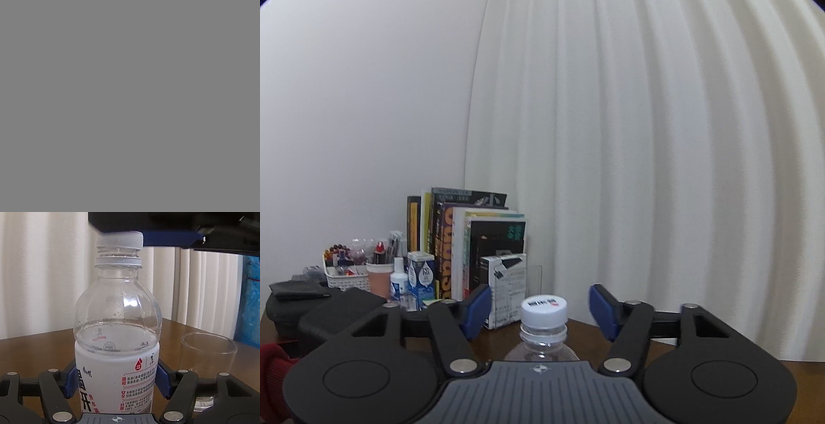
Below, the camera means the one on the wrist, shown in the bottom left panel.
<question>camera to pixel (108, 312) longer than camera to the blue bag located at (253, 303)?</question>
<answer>No.</answer>
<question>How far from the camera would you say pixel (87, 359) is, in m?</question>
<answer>0.117 m.</answer>
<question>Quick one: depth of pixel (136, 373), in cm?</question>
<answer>11.8 cm.</answer>
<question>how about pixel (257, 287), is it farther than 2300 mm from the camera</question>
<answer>No.</answer>
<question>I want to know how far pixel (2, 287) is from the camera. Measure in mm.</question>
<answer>403 mm.</answer>
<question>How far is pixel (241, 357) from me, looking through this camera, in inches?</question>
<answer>15.5 in.</answer>
